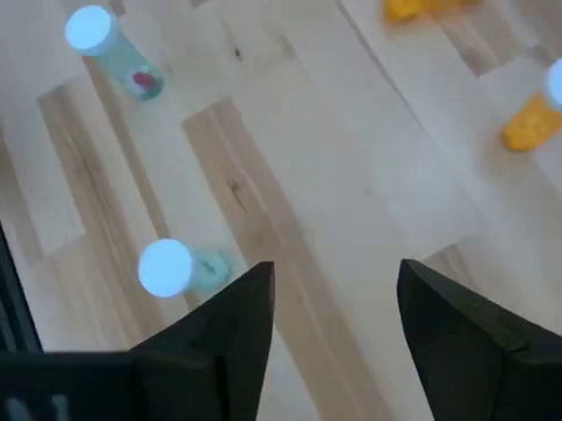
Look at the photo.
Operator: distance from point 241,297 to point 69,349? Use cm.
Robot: About 21.4 cm.
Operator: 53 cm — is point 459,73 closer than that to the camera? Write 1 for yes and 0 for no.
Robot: 1
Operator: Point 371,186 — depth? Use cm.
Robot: About 22.5 cm.
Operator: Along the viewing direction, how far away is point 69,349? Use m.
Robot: About 0.241 m.
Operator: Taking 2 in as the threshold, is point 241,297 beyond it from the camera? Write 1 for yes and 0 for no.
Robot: 1
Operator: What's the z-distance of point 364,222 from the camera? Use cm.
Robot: About 22.2 cm.
